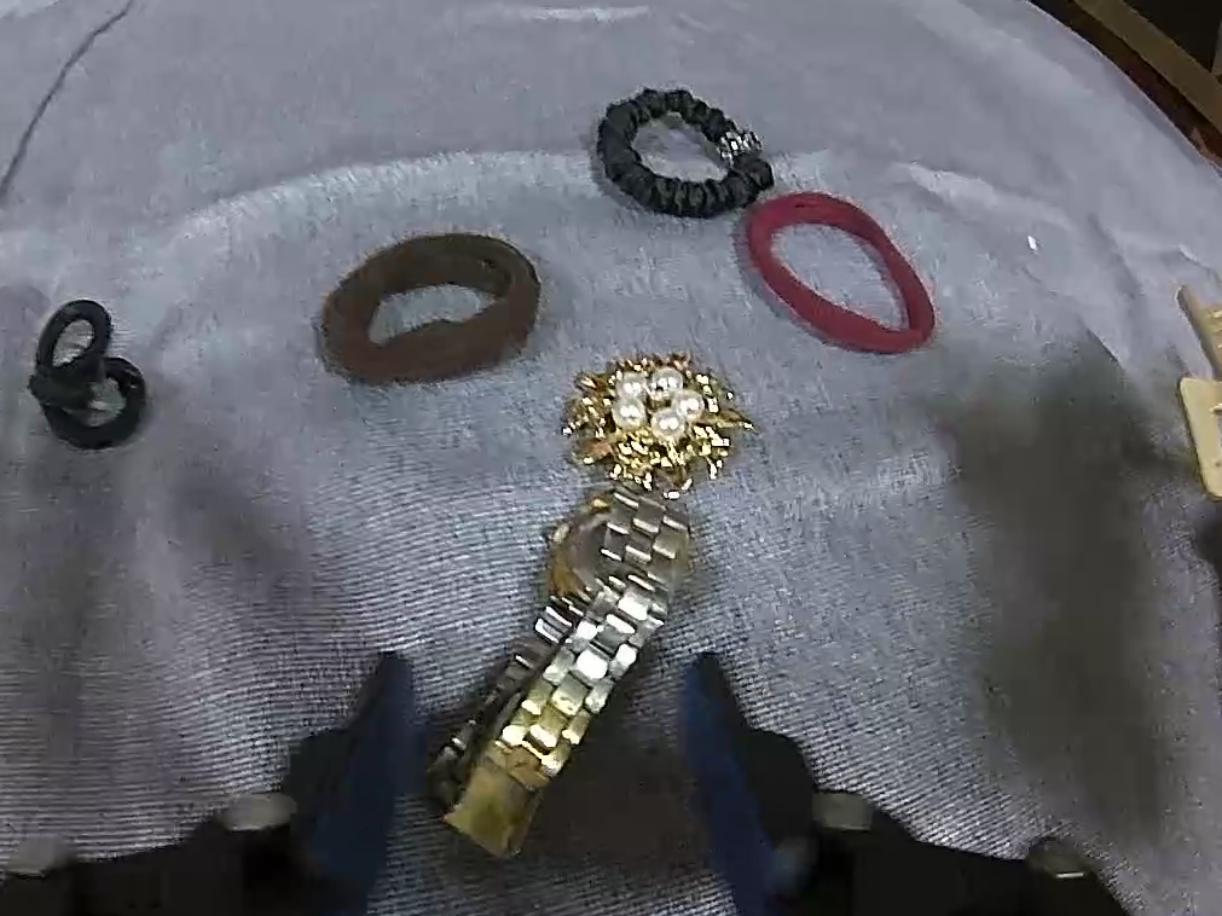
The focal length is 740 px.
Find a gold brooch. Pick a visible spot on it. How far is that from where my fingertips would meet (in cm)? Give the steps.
Where the fingertips would meet: at (538, 676), depth ~ 13.1 cm
Gold brooch: at (652, 419), depth ~ 14.9 cm
Ahead = object depth - fingertip depth = 14.9 - 13.1 = 1.8 cm
Right of the fingertips ~ 2.3 cm
Down from the fingertips ~ -4.8 cm
Distance = sqrt(ahead**2 + right**2 + down**2) = sqrt(1.8**2 + 2.3**2 + (-4.8)**2) = 5.6 cm
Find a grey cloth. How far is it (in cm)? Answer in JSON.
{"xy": [175, 589], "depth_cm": 13.2}
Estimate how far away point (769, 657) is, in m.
0.13
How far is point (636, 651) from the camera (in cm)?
11.9
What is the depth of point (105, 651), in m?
0.12
